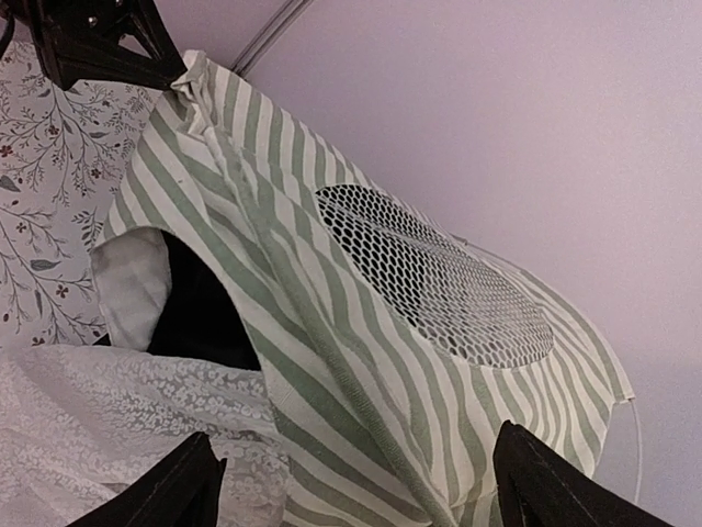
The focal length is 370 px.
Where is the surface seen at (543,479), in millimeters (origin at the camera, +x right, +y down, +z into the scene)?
(42, 48, 65)

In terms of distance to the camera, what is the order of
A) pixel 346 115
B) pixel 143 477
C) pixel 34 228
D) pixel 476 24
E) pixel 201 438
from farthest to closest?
pixel 346 115
pixel 476 24
pixel 34 228
pixel 201 438
pixel 143 477

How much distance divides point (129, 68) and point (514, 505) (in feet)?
0.829

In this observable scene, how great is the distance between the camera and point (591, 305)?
418 mm

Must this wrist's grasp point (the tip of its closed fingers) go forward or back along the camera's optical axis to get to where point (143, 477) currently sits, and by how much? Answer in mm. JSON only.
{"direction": "back", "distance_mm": 28}

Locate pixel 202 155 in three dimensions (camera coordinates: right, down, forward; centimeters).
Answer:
(-7.3, -5.2, 16.8)

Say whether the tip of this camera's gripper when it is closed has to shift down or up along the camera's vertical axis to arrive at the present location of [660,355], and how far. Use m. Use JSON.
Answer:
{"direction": "down", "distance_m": 0.070}

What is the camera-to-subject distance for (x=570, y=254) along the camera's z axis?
0.430 m

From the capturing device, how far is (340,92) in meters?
0.608

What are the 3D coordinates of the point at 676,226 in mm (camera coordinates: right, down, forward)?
(404, -43, 344)

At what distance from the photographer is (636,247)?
1.242 ft

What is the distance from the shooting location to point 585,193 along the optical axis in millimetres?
412

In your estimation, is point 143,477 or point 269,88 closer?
point 143,477

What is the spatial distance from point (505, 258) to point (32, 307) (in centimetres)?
56.3

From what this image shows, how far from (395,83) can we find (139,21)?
1.488 feet

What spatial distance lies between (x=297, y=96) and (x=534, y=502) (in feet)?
2.354

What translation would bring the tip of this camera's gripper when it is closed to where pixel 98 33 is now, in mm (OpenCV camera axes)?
(-146, -181, 57)

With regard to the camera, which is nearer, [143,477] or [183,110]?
[143,477]

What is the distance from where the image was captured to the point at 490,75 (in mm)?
464

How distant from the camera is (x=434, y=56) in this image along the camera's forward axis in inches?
19.94

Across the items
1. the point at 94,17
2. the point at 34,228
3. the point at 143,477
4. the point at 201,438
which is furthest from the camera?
the point at 34,228

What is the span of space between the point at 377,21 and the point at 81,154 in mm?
508

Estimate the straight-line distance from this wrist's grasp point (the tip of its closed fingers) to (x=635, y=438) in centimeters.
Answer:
52.6

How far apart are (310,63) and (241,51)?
0.200m

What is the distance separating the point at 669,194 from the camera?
1.136 ft

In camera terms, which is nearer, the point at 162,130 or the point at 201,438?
the point at 201,438

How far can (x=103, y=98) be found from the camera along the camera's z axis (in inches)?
17.22
